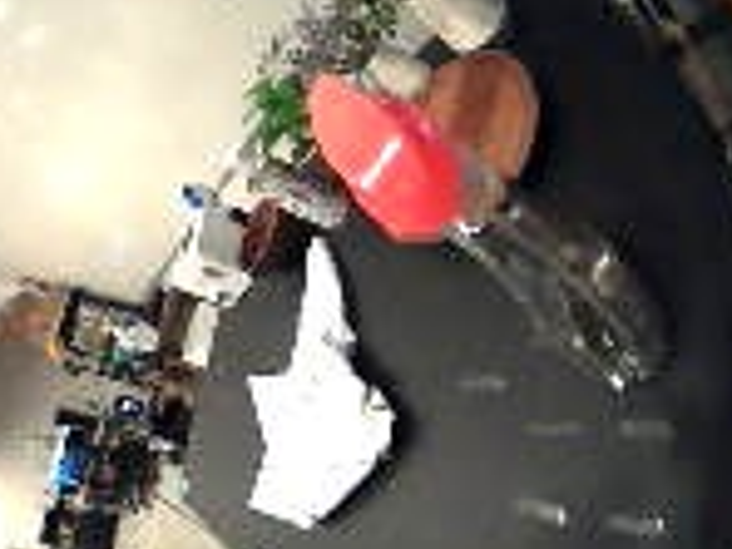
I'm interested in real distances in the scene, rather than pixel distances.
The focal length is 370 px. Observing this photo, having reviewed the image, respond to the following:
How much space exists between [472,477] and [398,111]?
1.062 ft

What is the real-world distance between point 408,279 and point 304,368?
0.671ft

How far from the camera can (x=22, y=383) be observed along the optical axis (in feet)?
11.465

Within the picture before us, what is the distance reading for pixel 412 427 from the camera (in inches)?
15.99

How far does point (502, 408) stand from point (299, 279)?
19.47 inches

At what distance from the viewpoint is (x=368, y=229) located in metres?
0.614

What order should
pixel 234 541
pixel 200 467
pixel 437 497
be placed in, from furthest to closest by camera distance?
pixel 200 467 > pixel 234 541 > pixel 437 497

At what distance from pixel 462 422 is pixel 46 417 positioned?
5.571 meters

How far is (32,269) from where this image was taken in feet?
5.594

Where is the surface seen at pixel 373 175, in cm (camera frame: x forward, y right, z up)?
(11.8, 0.3, 3.0)

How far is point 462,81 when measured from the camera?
18.55 inches

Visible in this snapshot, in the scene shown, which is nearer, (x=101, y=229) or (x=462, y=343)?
(x=462, y=343)

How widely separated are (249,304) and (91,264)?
1365mm

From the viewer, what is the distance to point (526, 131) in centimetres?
36.6

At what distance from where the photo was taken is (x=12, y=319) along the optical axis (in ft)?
5.580

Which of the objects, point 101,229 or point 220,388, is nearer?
point 220,388

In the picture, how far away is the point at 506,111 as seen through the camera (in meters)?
0.398

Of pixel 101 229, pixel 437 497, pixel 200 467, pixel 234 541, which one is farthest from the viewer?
pixel 101 229

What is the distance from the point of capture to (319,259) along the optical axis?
25.34 inches

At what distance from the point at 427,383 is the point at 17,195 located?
167.4 cm

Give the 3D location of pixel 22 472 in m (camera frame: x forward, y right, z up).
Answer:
(3.082, -4.188, -2.700)

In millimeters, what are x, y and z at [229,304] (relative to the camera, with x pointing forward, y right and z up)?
(1005, -370, -83)
